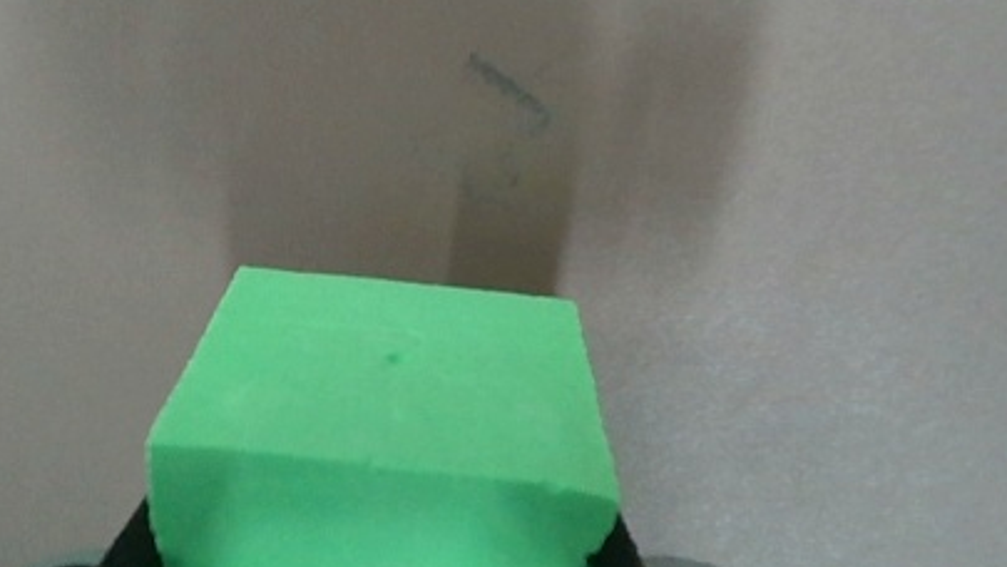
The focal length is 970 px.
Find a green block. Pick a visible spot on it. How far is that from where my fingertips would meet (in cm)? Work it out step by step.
Where the fingertips would meet: at (385, 539), depth ≈ 16.4 cm
Green block: at (384, 498), depth ≈ 12.1 cm
Ahead = object depth − fingertip depth = 12.1 − 16.4 = -4.3 cm
Right of the fingertips ≈ 0.3 cm
Down from the fingertips ≈ -2.1 cm
Straight-line distance = √(ahead² + right² + down²) = √((-4.3)² + 0.3² + (-2.1)²) = 4.8 cm
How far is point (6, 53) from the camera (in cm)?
20.6
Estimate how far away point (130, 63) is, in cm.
20.1
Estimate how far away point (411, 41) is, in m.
0.19
